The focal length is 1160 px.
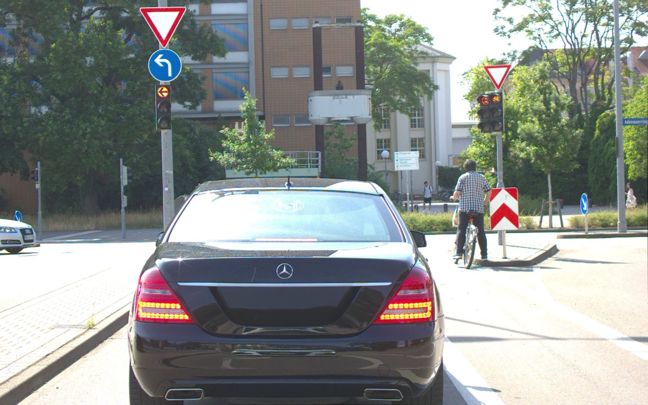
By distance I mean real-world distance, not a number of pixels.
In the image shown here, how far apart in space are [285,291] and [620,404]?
3106mm

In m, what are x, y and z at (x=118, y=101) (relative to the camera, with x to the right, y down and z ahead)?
(-10.58, -5.03, 60.30)

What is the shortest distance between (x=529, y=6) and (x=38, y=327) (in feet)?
234

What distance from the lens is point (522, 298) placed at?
15004 millimetres

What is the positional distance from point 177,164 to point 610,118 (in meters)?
26.5

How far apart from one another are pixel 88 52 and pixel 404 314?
176 ft

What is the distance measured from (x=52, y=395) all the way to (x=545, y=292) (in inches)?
360

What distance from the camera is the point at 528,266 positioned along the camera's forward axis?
20485 mm

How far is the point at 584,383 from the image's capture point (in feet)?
28.6

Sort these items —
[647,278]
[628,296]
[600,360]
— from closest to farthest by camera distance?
[600,360] → [628,296] → [647,278]

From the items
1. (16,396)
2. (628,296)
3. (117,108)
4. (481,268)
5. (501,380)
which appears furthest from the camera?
(117,108)

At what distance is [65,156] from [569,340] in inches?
1971

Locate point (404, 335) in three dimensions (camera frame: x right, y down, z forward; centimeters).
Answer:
(43, 71, 604)

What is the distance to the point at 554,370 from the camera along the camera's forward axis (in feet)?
30.8

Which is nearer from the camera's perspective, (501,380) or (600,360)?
(501,380)

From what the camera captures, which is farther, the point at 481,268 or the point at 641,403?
the point at 481,268

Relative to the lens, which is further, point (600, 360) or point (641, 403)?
point (600, 360)

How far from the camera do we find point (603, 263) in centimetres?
2089

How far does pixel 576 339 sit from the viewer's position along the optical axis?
11275 mm

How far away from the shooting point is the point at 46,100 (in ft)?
230

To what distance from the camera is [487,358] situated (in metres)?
10.0

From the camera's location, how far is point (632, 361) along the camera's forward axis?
9.90 meters

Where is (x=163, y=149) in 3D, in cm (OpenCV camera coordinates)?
(-830, -254, 6044)
